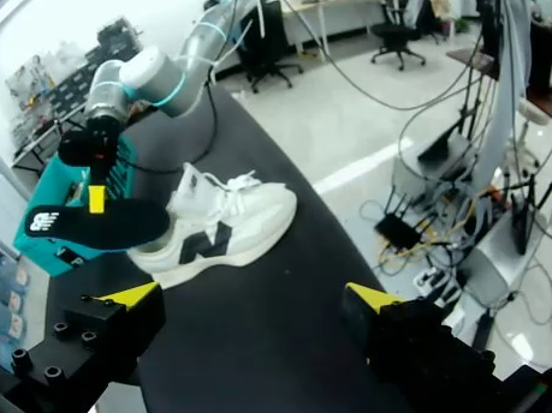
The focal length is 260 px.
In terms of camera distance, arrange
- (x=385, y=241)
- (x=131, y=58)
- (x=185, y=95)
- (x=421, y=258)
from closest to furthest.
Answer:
(x=185, y=95)
(x=421, y=258)
(x=385, y=241)
(x=131, y=58)

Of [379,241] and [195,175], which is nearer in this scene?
[195,175]

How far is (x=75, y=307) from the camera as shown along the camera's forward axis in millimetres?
59

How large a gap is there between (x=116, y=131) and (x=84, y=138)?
0.063 metres

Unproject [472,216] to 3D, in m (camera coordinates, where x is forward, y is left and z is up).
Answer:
(0.826, -0.819, -0.058)

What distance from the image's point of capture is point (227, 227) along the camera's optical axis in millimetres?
371

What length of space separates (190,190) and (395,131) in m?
1.767

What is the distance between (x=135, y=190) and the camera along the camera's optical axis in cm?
60.2

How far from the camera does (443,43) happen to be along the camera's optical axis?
2678 millimetres

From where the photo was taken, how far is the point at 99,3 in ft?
5.378

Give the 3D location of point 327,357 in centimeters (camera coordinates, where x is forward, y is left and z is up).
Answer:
(28.1, -7.0, -19.4)

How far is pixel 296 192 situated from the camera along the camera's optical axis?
47.1 centimetres

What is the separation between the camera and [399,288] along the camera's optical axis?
2.922 ft

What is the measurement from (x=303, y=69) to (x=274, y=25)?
92.1 centimetres

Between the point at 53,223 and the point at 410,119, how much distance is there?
6.989ft

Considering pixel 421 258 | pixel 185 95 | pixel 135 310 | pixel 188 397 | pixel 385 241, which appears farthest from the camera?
pixel 385 241

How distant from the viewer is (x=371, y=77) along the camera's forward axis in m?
2.271

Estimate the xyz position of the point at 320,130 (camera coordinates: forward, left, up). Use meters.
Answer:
(1.857, -0.346, 0.576)

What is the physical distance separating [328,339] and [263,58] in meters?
2.508

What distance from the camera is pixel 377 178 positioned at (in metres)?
1.435

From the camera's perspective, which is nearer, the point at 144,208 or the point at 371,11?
the point at 144,208

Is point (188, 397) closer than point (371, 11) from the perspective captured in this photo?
Yes

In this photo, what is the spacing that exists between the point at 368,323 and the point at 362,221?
3.709ft
